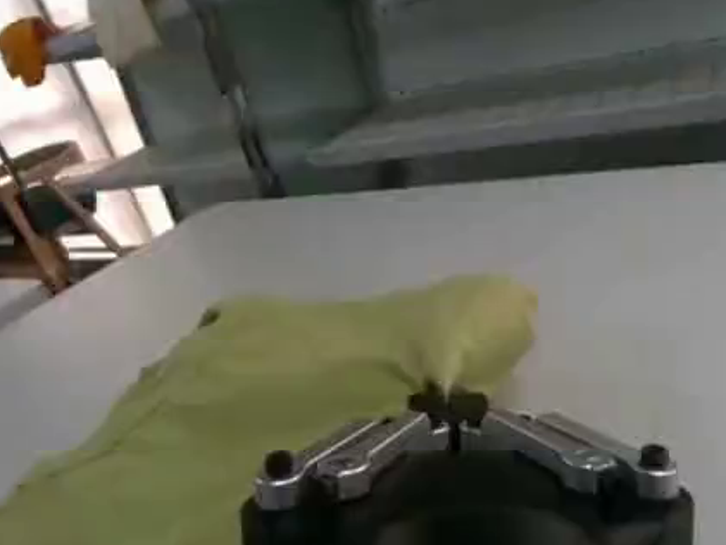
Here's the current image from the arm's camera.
Question: How far back from the lens is pixel x=49, y=218?
1: 139.8 cm
2: 261.7 cm
Answer: 2

Question: Pick the nearer of pixel x=602, y=314 and pixel x=395, y=150.
1: pixel x=602, y=314
2: pixel x=395, y=150
Answer: 1

Question: Distance from pixel x=116, y=54 to pixel x=602, y=314?
1: 31.4 cm
2: 136.9 cm
3: 15.0 cm
4: 65.6 cm
Answer: 2

Question: Find the real distance, not the image one, between pixel x=583, y=335 and pixel x=49, y=218.
1: 274.5 cm
2: 470.9 cm
3: 808.0 cm
Answer: 1

Question: How much distance separates the camera from pixel x=583, y=335?
1: 20.2 cm
2: 30.0 cm
Answer: 2

Question: Pixel x=116, y=54 is less than 270 cm from camera, true?
1: No
2: Yes
Answer: 2

Question: Need to know the nearer one: pixel x=707, y=45 or pixel x=330, y=102.
1: pixel x=707, y=45
2: pixel x=330, y=102
Answer: 1

